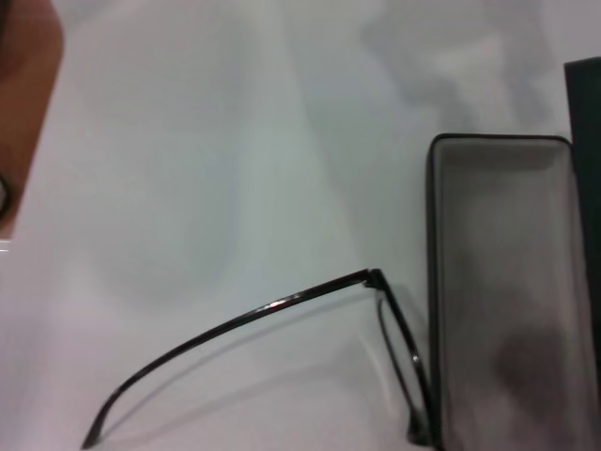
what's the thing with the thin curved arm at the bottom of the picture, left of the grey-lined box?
it's a pair of black-framed glasses.
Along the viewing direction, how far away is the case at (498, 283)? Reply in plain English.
It's about 0.269 m away.
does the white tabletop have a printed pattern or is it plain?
plain, just soft shadows and reflections
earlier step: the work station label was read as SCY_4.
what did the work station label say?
SCY_4
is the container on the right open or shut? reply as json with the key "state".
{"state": "open"}
